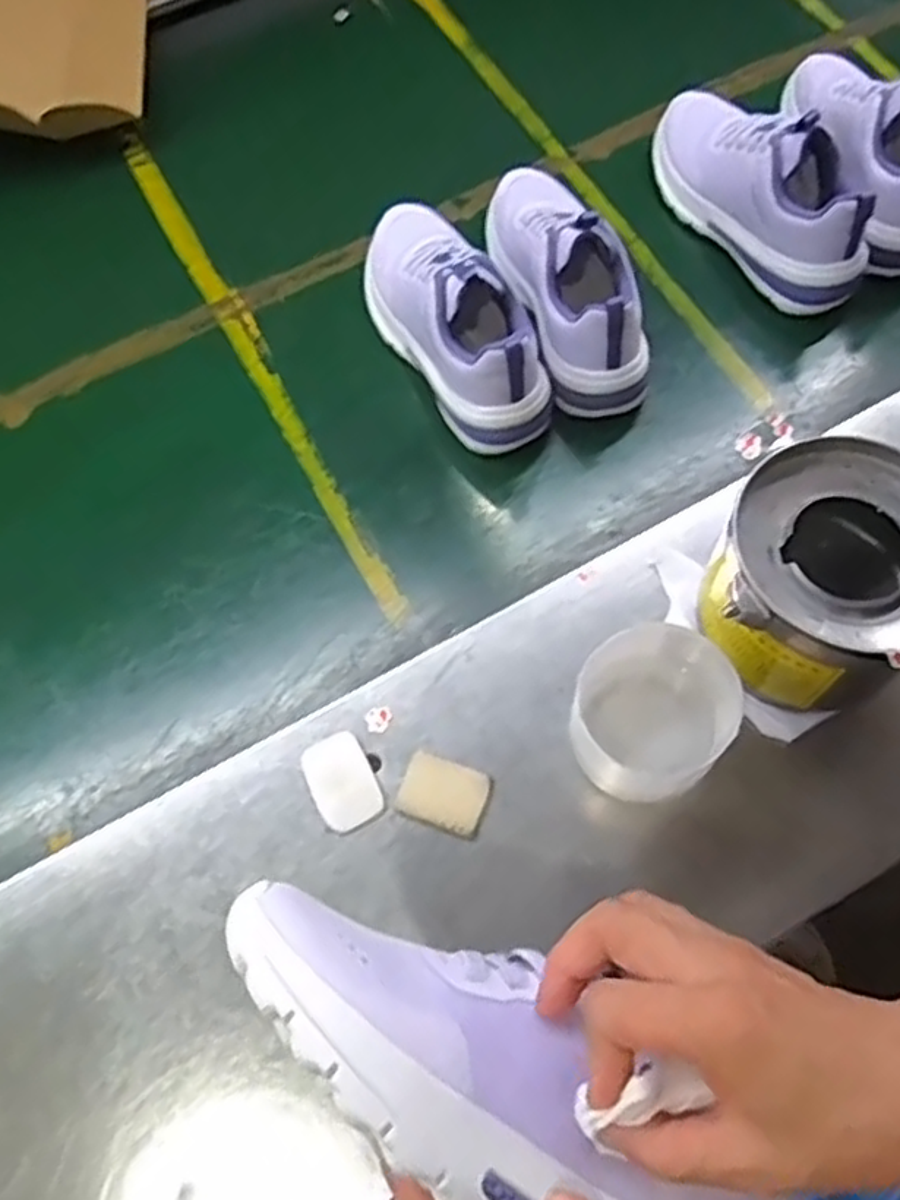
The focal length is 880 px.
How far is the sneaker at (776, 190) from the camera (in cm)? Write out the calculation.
Opposite edges: (672, 99), (864, 274)
Physical size parallel to the image plane: about 21.7 cm
Apparent size = sqrt((864 - 672)^2 + (274 - 99)^2) = 260 px
Depth = focal length * physical size / apparent size = 880 * 21.7 / 260 = 73.4 cm
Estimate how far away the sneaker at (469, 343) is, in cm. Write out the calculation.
Opposite edges: (380, 219), (540, 436)
Physical size parallel to the image plane: about 21.4 cm
Apparent size = sqrt((540 - 380)^2 + (436 - 219)^2) = 270 px
Depth = focal length * physical size / apparent size = 880 * 21.4 / 270 = 69.7 cm
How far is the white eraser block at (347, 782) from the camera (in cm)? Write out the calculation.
Opposite edges: (321, 740), (363, 825)
Physical size parallel to the image plane: about 6.1 cm
Apparent size = sqrt((363 - 321)^2 + (825 - 740)^2) = 95 px
Depth = focal length * physical size / apparent size = 880 * 6.1 / 95 = 56.5 cm
